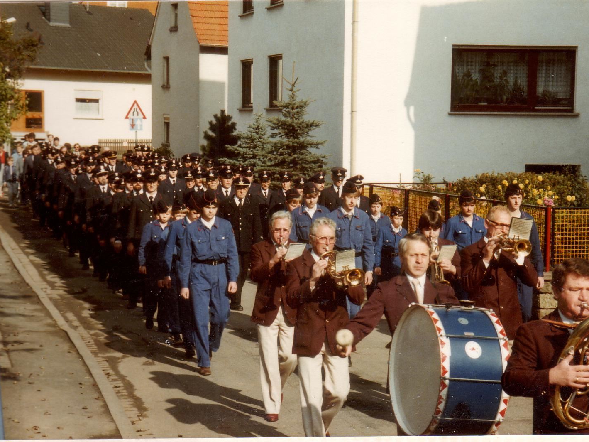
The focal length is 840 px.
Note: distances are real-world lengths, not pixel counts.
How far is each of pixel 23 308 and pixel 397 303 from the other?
8014 mm

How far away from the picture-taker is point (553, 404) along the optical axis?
379cm

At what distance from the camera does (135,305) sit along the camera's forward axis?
12.4 metres

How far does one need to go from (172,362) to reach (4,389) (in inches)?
75.0

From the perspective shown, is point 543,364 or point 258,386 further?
point 258,386

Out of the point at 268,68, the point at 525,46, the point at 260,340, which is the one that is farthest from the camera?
the point at 268,68

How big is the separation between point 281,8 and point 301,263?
48.2 ft

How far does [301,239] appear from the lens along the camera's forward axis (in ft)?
33.9

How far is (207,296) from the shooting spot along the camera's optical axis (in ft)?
29.0

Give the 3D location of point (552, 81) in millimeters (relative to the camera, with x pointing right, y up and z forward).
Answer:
(5484, 2967, 17876)

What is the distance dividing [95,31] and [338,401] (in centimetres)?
4395

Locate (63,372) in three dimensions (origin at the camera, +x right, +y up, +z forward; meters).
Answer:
(-2.42, -1.58, 8.81)

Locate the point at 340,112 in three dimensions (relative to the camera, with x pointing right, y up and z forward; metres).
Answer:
(0.94, 2.22, 17.28)

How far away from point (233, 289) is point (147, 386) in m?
1.32

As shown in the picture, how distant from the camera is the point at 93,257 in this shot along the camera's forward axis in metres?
15.3

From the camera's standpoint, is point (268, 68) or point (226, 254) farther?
point (268, 68)

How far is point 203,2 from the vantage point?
29859 millimetres

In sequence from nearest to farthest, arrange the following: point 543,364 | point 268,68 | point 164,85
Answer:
point 543,364, point 268,68, point 164,85

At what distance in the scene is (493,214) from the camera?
6813mm

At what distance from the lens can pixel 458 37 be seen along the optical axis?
17266mm

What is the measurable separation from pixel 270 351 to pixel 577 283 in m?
3.65

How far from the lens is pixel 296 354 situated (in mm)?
6258

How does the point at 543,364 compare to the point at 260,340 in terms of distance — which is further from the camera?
the point at 260,340
